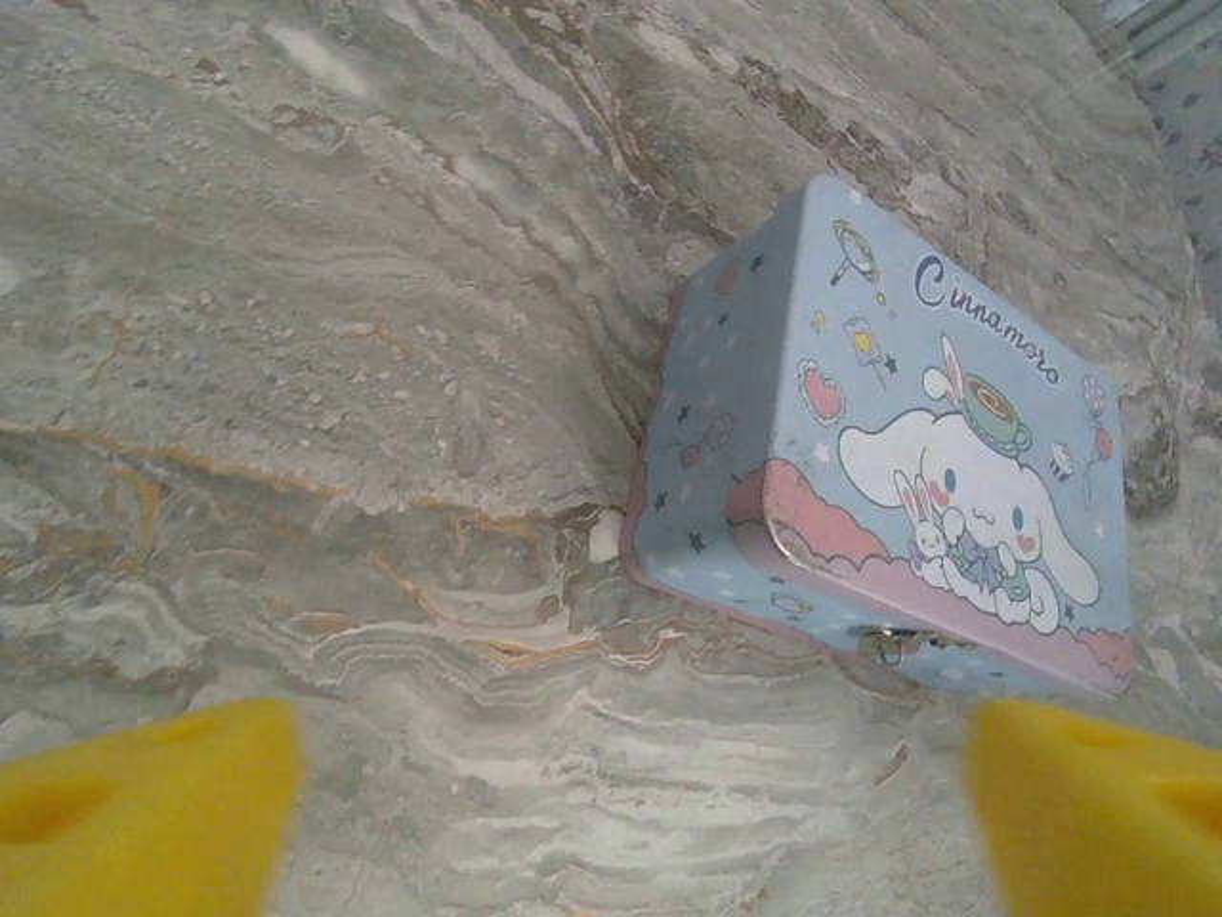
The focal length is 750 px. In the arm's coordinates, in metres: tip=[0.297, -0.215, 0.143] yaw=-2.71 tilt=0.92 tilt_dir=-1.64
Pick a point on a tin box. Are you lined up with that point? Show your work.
Tin box: pixel (881, 459)
Going straight down, the gripper lands at: (369, 727)
Gap right in the picture ≈ 0.118 m
Gap up in the picture ≈ 0.074 m
Picture right, in the arm's axes = (cos(yaw), sin(yaw)) = (cos(-2.71), sin(-2.71)) = (-0.908, -0.418)
Picture up, in the arm's axes = (-sin(yaw), cos(yaw)) = (0.418, -0.908)
Move = gap right × picture right + gap up × picture up = 0.118 × (-0.908, -0.418) + 0.074 × (0.418, -0.908) = (-0.076, -0.117) m
Target = tip + move = (0.297, -0.215) + (-0.076, -0.117) = (0.221, -0.332) m
Length of the move = √((-0.076)² + (-0.117)²) = 0.140 m
Lined up (within 0.02 m)? 0.140 ≥ 0.02, so no
